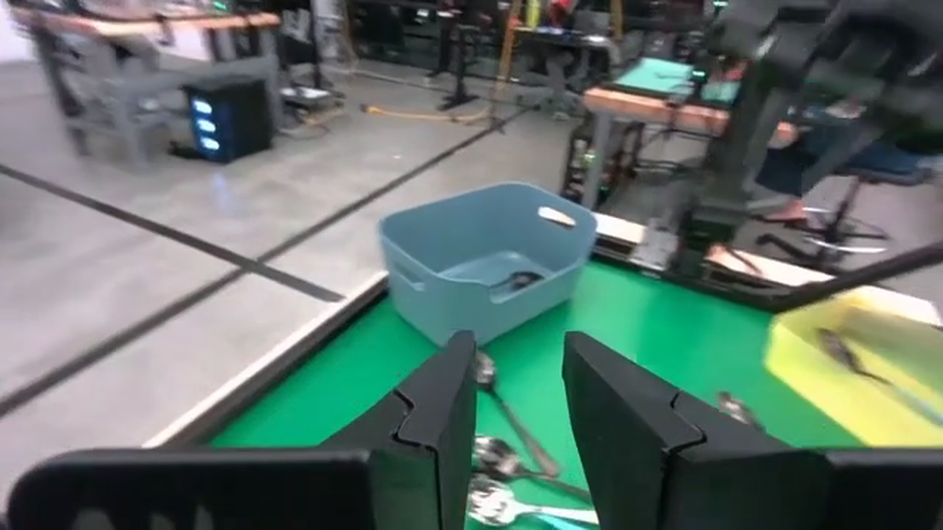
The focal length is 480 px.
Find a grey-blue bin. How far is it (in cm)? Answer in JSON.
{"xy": [476, 236], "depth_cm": 71.9}
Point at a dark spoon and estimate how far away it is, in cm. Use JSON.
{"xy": [486, 370], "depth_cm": 52.7}
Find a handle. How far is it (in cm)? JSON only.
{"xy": [548, 464], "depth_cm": 44.7}
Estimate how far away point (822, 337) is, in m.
0.601
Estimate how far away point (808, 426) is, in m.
0.508
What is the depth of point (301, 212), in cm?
258.7
